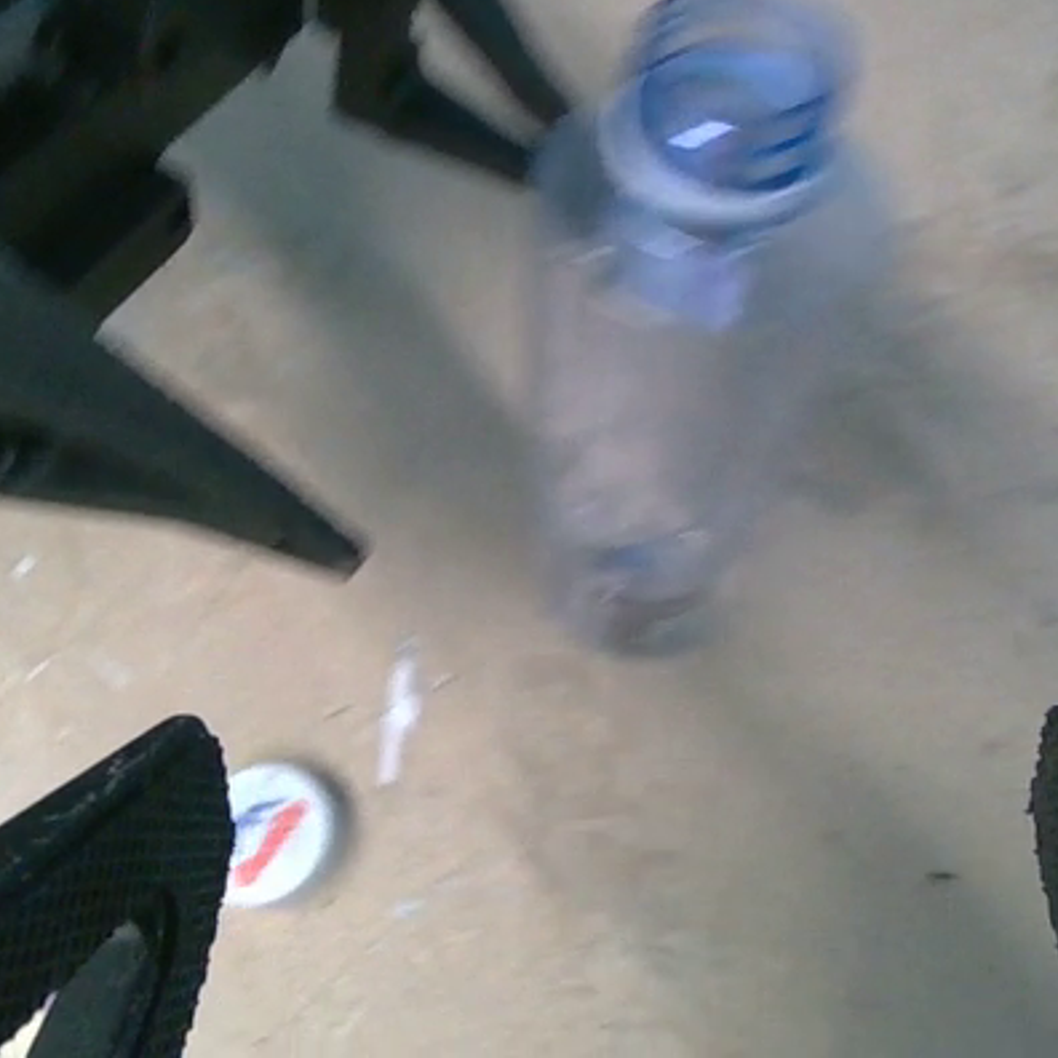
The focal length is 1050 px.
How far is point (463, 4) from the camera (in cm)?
19.0
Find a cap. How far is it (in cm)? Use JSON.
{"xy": [281, 826], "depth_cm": 24.7}
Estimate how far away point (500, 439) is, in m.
0.311
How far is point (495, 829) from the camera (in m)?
0.257
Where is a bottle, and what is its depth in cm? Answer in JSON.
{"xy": [695, 311], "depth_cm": 15.4}
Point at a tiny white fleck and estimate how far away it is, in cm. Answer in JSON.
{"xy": [396, 717], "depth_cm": 26.9}
